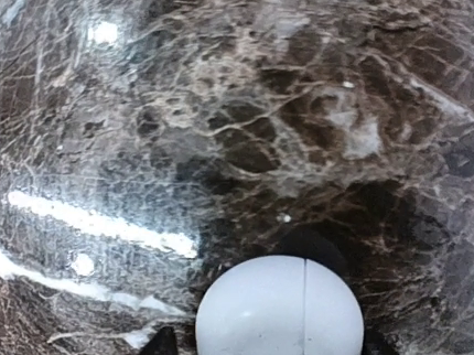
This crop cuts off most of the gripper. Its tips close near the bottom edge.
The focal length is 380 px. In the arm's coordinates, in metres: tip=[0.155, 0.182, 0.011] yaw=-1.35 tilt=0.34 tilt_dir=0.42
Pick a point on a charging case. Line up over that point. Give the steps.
Charging case: pixel (280, 329)
Going straight down, the gripper lands at: (265, 344)
Offset right in the image: about 0.004 m
Offset up in the image: about 0.015 m
Image right, in the arm's axes = (cos(yaw), sin(yaw)) = (cos(-1.35), sin(-1.35)) = (0.219, -0.976)
Image up, in the arm's axes = (-sin(yaw), cos(yaw)) = (0.976, 0.219)
Move = offset right * image right + offset up * image up = 0.004 * (0.219, -0.976) + 0.015 * (0.976, 0.219) = (0.016, -0.001) m
Target = tip + move = (0.155, 0.182) + (0.016, -0.001) = (0.171, 0.181) m
Distance to move = sqrt(0.016^2 + (-0.001)^2) = 0.016 m
Already lined up (within 0.02 m)? 0.016 < 0.02, so yes
